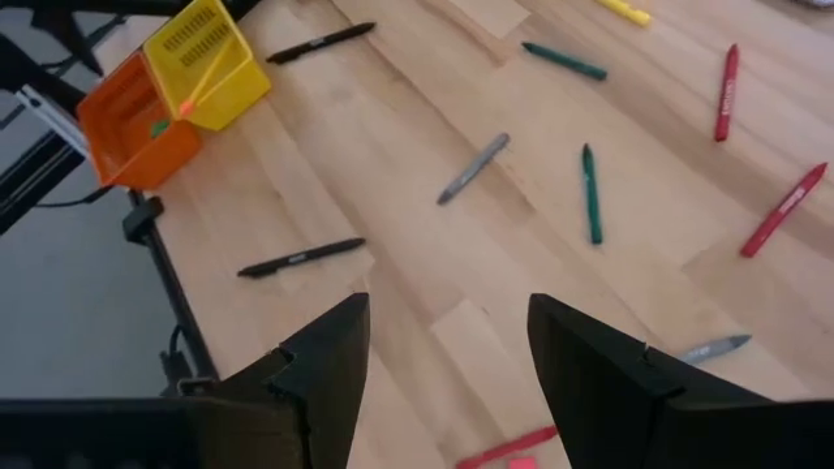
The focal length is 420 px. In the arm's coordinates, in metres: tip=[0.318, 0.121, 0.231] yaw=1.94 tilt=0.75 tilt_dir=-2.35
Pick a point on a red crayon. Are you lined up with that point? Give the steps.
Red crayon: at (812, 177)
Where the gripper would land, going straight down: (540, 352)
Error right in the image ≈ 0.200 m
Error up in the image ≈ 0.117 m
Image right, in the arm's axes = (cos(yaw), sin(yaw)) = (cos(1.94), sin(1.94)) = (-0.361, 0.933)
Image up, in the arm's axes = (-sin(yaw), cos(yaw)) = (-0.933, -0.361)
Move = error right × image right + error up × image up = 0.200 × (-0.361, 0.933) + 0.117 × (-0.933, -0.361) = (-0.181, 0.144) m
New position = tip + move = (0.318, 0.121) + (-0.181, 0.144) = (0.137, 0.265) m
Length of the move = √((-0.181)² + 0.144²) = 0.231 m
Lined up (within 0.02 m)? 0.231 ≥ 0.02, so no
